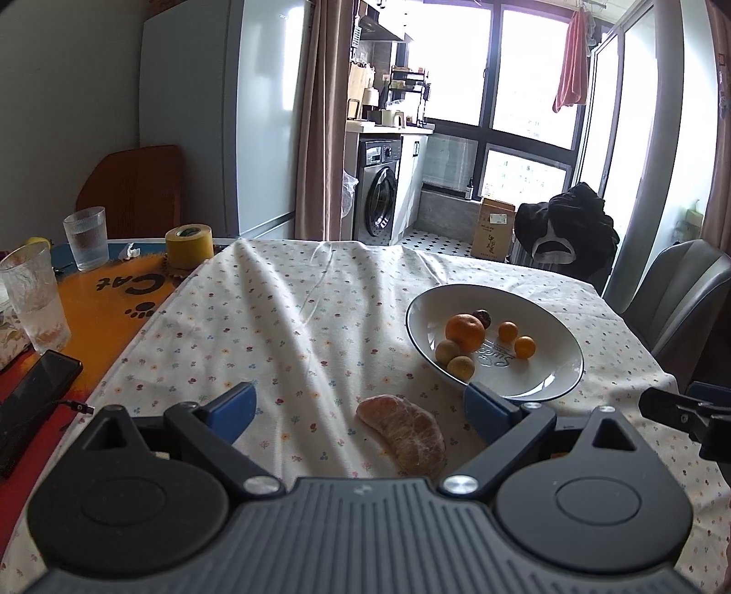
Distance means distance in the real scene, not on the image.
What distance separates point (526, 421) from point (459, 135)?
302.1 centimetres

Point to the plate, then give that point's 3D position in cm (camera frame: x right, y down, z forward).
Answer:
(562, 361), at (23.2, 6.5, 33.7)

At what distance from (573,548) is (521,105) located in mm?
3040

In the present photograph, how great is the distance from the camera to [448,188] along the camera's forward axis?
286.8cm

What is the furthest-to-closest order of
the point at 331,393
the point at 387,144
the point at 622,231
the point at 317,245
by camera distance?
the point at 387,144, the point at 622,231, the point at 317,245, the point at 331,393

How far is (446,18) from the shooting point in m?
2.07

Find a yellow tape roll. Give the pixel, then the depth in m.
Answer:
(188, 246), 0.480 m

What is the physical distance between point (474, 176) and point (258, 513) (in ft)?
10.05

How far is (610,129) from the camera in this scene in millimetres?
1388

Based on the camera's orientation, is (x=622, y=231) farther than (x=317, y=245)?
Yes

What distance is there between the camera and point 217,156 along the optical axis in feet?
2.99

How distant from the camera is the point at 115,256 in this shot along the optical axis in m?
0.52

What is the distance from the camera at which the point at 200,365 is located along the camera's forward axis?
31.4cm

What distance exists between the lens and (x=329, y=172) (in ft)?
4.29

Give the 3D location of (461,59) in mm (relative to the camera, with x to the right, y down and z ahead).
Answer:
(863, -2105, 2256)

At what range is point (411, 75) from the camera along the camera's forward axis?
2407mm

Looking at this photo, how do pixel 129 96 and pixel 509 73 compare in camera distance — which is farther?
pixel 509 73

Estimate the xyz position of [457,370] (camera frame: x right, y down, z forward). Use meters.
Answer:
(0.095, 0.064, 0.318)

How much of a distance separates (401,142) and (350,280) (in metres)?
1.93
